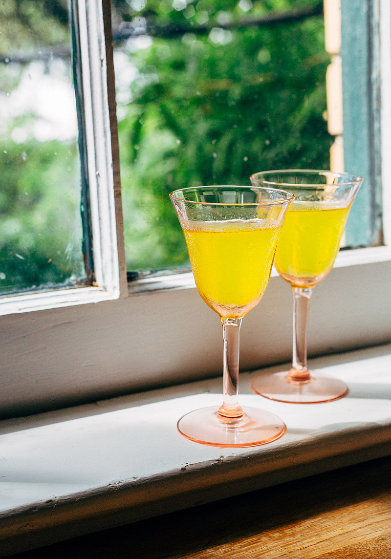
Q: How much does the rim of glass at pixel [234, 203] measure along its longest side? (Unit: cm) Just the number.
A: 7.4
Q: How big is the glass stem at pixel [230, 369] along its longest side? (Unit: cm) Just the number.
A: 6.2
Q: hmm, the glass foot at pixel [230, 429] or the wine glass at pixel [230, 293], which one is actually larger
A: wine glass
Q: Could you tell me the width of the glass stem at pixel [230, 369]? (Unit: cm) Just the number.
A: 0.9
